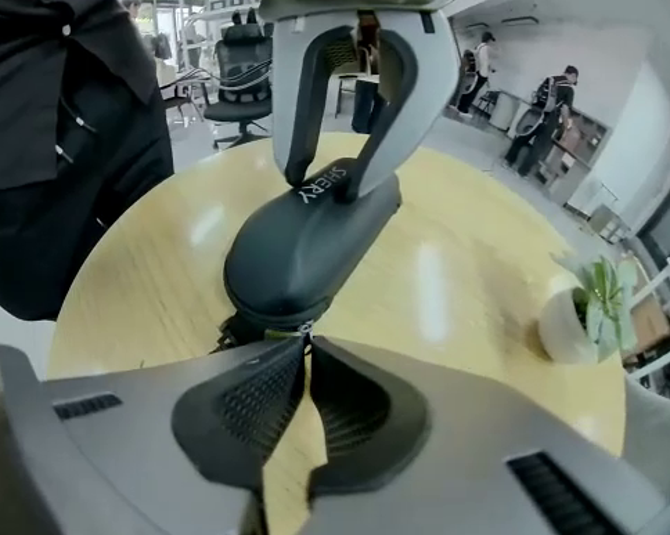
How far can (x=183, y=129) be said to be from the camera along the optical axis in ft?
6.147

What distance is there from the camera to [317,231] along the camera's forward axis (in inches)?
4.33

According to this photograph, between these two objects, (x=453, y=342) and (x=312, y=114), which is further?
(x=453, y=342)

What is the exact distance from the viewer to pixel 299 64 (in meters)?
0.087

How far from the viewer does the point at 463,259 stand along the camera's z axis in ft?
0.627

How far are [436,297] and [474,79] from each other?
18.537 feet

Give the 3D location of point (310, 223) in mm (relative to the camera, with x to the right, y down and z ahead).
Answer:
(-13, -24, 110)

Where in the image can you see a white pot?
(577, 310)

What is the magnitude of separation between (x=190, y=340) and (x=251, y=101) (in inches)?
81.11

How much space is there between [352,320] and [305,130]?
12.8 cm

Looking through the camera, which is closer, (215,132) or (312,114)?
(312,114)

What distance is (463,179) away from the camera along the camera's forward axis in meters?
0.304

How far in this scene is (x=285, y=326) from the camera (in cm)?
10.6

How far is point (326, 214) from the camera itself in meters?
0.116

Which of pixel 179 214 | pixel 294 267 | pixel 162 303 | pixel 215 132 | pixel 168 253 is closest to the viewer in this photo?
pixel 294 267

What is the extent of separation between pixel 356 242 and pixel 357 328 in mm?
56

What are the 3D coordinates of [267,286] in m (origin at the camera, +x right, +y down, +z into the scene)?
(-0.033, 0.010, 0.101)

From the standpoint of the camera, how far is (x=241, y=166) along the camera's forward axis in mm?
240
